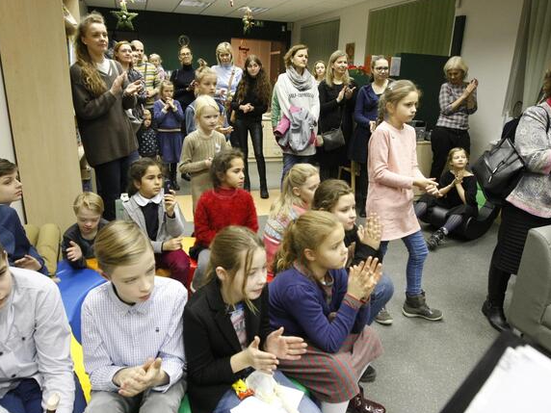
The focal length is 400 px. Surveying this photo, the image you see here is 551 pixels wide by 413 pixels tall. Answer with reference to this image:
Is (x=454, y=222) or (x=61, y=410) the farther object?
(x=454, y=222)

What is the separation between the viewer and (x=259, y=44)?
11.2 m

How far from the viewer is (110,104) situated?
2.34 m

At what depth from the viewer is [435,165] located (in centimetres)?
433

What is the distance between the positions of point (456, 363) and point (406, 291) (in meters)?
0.50

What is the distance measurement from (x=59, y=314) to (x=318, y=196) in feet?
3.93

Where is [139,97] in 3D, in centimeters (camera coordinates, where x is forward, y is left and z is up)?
(308, 105, 84)

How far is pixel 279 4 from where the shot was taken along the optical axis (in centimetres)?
831

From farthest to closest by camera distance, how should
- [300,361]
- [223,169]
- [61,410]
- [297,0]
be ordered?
[297,0]
[223,169]
[300,361]
[61,410]

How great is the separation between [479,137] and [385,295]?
4120 millimetres

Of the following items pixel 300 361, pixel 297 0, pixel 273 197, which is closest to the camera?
pixel 300 361

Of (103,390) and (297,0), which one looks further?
(297,0)

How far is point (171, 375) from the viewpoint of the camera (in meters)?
1.20

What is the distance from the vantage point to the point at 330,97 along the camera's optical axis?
386 centimetres

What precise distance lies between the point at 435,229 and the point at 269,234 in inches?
89.0

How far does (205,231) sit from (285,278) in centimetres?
91

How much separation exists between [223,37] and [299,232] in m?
10.3

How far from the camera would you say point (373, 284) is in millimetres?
1379

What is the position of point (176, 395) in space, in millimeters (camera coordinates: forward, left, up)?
(1203, 295, -564)

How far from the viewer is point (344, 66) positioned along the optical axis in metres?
3.75

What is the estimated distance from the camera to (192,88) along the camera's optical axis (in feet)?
15.3

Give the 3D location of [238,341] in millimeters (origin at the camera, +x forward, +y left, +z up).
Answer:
(1275, 118, -427)

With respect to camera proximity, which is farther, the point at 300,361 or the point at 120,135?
the point at 120,135
